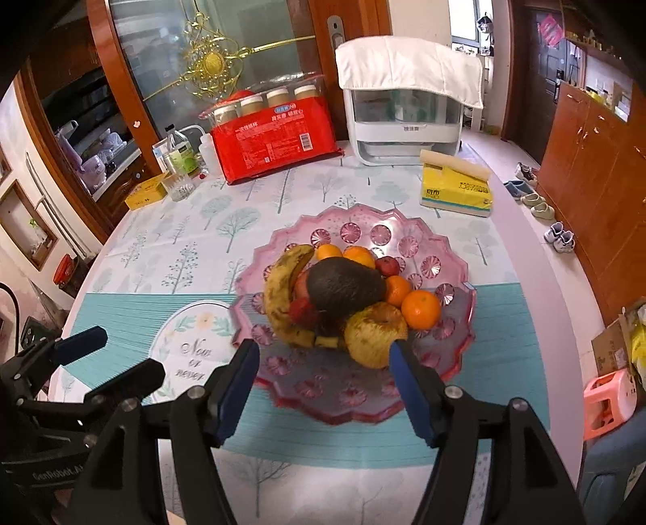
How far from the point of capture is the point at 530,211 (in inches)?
52.37

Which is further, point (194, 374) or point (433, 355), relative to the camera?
point (194, 374)

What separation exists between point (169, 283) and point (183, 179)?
347 mm

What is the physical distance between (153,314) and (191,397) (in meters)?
0.40

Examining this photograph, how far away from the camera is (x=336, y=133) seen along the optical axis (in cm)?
60.3

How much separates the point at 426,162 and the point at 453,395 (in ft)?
1.40

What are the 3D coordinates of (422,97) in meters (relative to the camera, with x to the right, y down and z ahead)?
(0.199, -0.363, 0.369)

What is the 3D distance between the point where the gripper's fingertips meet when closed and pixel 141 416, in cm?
9.7

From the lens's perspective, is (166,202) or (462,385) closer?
(462,385)

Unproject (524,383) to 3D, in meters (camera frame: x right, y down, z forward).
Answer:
(0.255, 0.135, 0.214)

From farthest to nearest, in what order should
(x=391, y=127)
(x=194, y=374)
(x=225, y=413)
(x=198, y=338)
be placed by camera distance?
(x=391, y=127)
(x=198, y=338)
(x=194, y=374)
(x=225, y=413)

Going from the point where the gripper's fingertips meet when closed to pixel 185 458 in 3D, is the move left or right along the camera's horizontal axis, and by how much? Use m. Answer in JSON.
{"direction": "left", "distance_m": 0.039}

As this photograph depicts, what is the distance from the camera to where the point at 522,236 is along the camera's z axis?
1.125 ft

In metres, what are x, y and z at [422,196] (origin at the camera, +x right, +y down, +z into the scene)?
(0.177, -0.146, 0.400)

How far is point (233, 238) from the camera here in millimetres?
445

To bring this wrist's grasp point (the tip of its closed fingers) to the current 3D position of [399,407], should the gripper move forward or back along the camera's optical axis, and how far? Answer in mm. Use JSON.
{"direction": "forward", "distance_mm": 54}

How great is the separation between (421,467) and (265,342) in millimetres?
228

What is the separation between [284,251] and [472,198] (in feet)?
1.09

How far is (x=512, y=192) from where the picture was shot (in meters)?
1.45

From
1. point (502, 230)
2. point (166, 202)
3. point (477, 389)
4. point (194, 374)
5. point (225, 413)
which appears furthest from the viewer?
point (166, 202)

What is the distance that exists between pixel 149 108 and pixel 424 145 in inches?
33.94

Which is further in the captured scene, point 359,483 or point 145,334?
point 145,334

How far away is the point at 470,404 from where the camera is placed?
0.07 meters

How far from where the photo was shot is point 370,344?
0.740 feet

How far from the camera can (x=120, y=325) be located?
366 millimetres

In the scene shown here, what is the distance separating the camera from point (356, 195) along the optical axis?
0.46 metres

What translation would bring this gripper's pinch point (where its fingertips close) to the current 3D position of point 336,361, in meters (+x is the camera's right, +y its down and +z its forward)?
(0.014, 0.060, 0.142)
